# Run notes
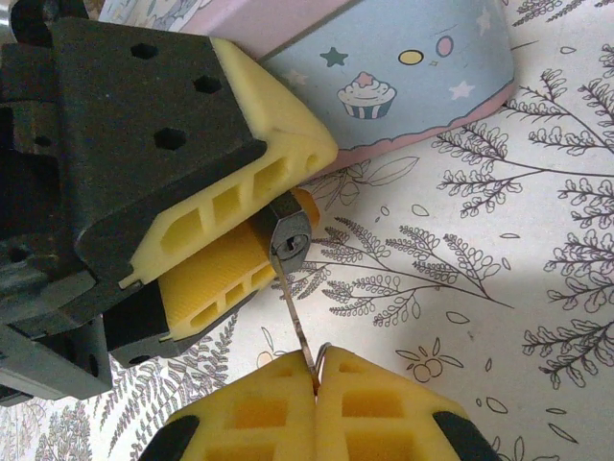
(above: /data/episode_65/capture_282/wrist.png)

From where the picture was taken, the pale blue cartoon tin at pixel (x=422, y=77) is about four inches away.
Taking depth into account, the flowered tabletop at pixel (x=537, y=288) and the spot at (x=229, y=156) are three inches apart.
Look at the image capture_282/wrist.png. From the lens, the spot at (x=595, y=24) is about four inches away.
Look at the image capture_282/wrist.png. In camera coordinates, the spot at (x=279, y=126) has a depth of three inches.
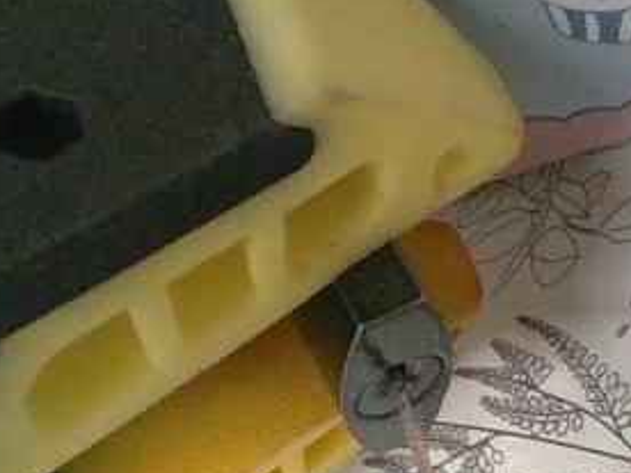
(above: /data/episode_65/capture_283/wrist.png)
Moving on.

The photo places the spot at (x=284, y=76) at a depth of three inches.
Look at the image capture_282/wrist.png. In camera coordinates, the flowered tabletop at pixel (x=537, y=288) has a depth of four inches.
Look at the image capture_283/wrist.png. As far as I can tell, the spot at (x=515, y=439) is five inches from the camera.
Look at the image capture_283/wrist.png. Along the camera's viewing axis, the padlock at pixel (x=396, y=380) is four inches out.
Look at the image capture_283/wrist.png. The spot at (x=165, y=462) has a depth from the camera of four inches.
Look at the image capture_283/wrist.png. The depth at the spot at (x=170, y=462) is four inches.
